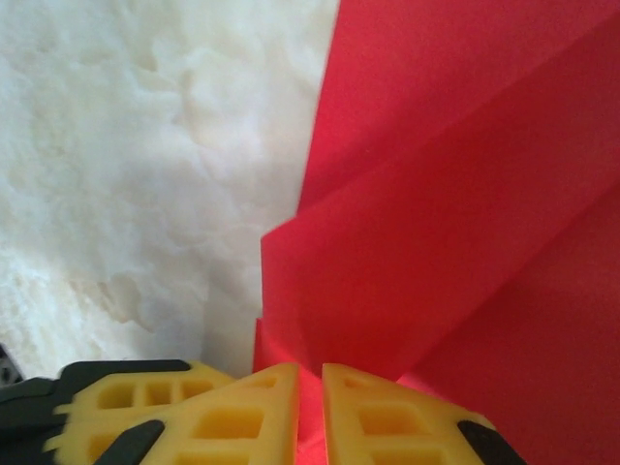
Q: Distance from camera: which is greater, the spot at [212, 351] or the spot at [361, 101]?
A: The spot at [212, 351].
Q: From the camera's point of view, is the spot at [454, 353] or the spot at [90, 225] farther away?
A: I think the spot at [90, 225].
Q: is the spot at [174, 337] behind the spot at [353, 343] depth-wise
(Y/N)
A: Y
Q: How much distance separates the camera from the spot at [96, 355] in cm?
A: The camera is 21.5 cm from the spot at [96, 355].
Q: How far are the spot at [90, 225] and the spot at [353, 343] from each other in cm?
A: approx 14.4 cm
